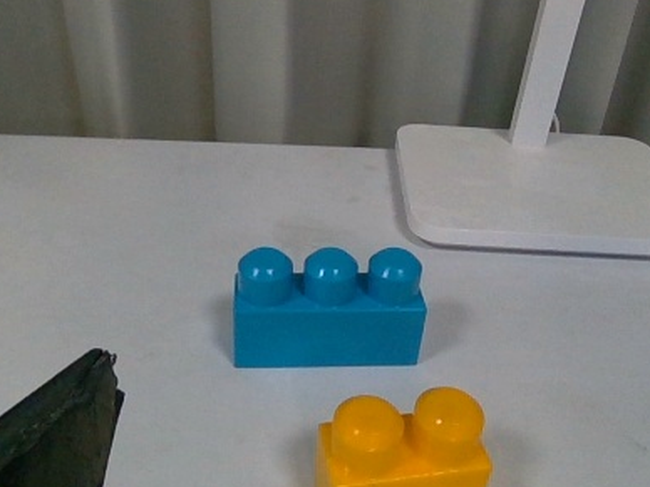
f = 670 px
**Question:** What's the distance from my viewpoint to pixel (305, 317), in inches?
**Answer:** 13 inches

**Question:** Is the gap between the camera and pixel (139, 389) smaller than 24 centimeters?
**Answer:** no

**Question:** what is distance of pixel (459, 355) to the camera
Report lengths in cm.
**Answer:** 36 centimeters

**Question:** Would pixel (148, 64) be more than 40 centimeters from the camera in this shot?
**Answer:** yes

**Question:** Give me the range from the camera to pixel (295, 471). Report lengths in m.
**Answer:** 0.29 meters

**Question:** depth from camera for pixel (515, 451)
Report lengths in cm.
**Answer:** 31 centimeters

